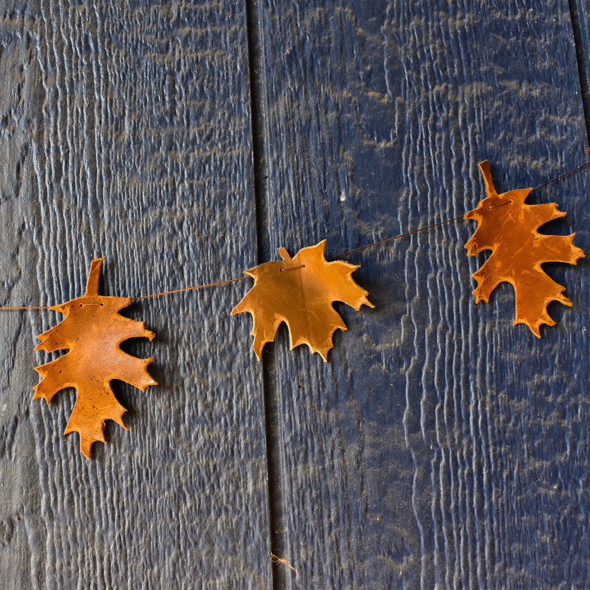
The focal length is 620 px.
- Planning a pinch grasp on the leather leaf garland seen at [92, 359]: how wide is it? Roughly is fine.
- ~60 millimeters
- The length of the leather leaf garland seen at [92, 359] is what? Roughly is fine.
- ~105 millimeters
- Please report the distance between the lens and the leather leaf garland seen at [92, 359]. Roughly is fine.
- ~326 millimeters
